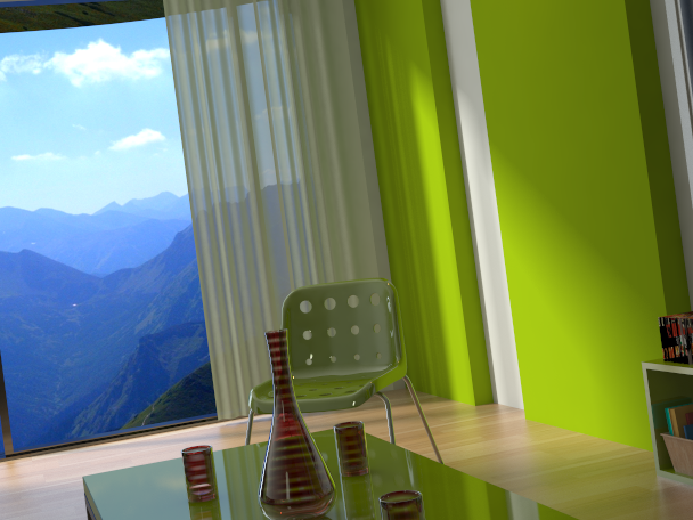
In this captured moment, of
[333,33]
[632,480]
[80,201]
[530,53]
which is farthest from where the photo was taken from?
[80,201]

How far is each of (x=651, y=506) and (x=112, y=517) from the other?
5.39 ft

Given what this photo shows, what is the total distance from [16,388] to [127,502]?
9.19 m

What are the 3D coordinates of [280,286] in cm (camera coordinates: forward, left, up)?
(556, 36, -15)

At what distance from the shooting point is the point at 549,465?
372cm

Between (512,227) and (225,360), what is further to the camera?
(225,360)

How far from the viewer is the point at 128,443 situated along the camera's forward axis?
5.25 m

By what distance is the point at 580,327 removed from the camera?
4082 millimetres

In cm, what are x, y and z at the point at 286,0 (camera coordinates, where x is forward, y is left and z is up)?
(563, 34, 145)

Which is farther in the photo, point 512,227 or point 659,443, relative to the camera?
point 512,227

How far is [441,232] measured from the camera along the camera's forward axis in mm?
5175

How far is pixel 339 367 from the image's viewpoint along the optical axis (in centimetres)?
373

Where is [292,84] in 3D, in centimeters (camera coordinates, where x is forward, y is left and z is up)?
(558, 30, 97)

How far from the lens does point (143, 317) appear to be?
11467 millimetres

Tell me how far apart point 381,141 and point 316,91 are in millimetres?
470

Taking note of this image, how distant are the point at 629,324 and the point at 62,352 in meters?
8.62

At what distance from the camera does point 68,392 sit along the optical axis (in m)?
11.3

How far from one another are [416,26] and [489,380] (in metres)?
1.82

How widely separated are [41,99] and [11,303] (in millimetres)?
2317

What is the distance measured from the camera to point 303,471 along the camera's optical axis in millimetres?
2071

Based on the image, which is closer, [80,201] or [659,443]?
[659,443]

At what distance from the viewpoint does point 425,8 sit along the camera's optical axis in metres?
5.04

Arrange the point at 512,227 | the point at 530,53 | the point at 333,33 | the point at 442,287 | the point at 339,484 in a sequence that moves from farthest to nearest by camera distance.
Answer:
the point at 333,33 > the point at 442,287 > the point at 512,227 > the point at 530,53 > the point at 339,484
